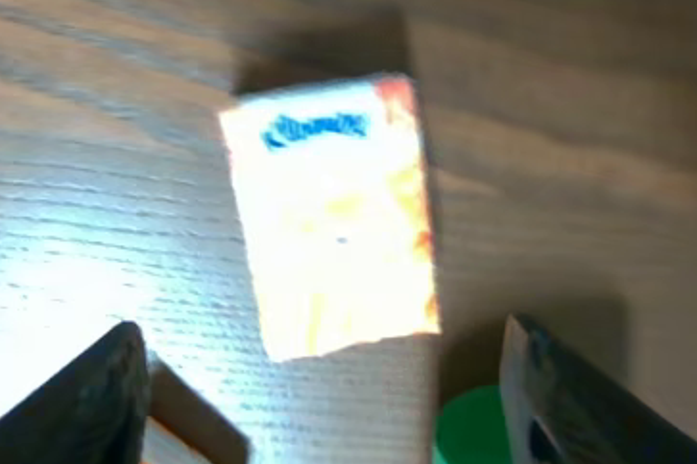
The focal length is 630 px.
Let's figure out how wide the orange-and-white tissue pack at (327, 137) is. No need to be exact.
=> About 2 in across.
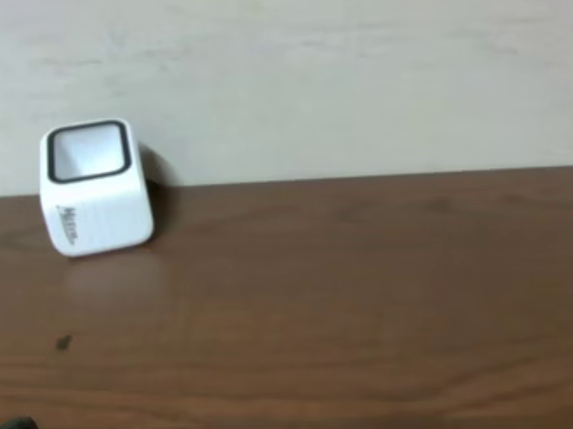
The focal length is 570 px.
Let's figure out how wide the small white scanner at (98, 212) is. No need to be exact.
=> About 3 in across.
